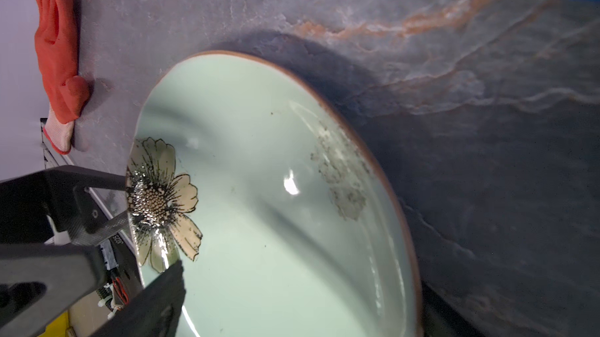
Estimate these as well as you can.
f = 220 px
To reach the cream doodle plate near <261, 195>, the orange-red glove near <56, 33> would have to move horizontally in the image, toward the right.
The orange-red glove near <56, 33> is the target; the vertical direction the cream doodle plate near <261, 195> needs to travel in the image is up.
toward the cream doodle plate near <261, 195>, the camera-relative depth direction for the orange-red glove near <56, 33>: closer
